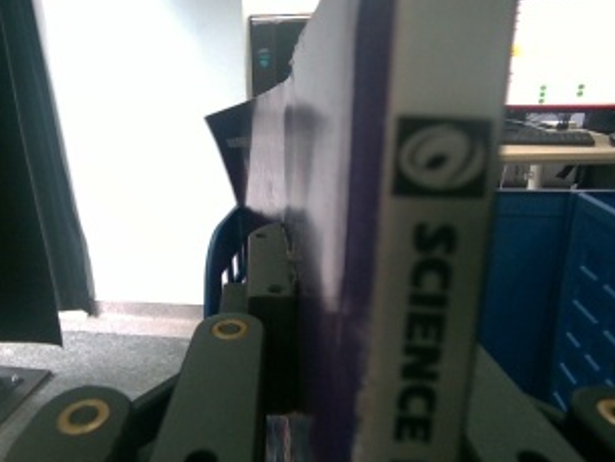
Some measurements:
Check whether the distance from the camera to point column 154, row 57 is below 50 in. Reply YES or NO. NO
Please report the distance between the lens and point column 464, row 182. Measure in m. About 0.039 m
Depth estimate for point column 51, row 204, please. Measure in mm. About 1630 mm
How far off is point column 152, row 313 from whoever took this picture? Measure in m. About 1.837 m
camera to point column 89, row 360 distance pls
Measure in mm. About 1543 mm
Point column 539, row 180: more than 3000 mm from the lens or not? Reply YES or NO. NO
